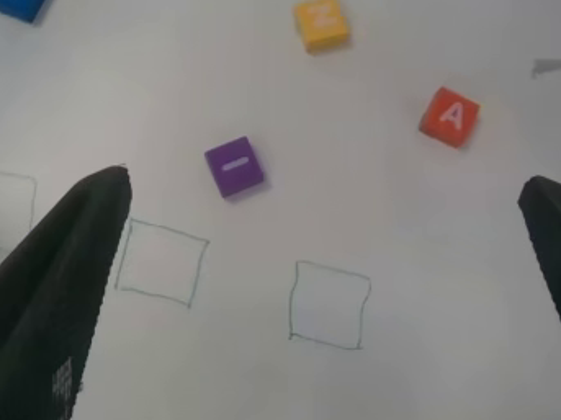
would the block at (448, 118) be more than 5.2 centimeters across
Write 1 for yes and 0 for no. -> 0
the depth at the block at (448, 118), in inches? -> approximately 14.0 inches
